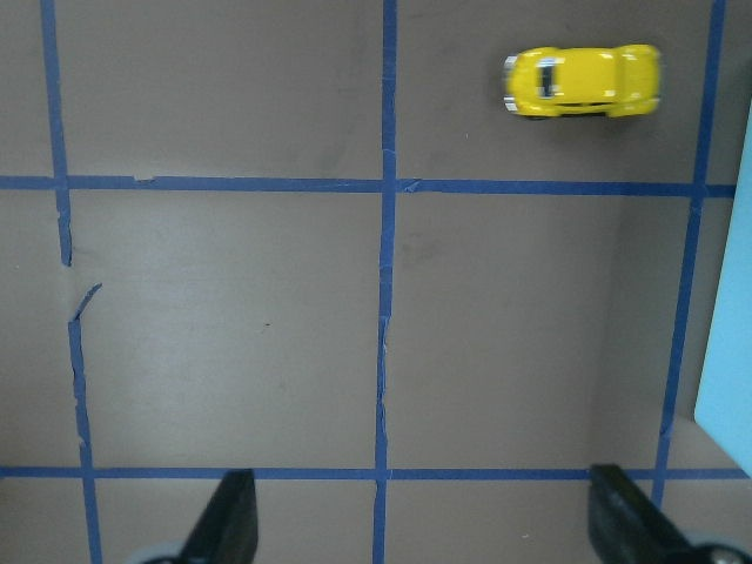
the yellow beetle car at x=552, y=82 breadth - 4cm
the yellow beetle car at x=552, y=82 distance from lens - 37cm
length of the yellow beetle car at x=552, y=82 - 10cm
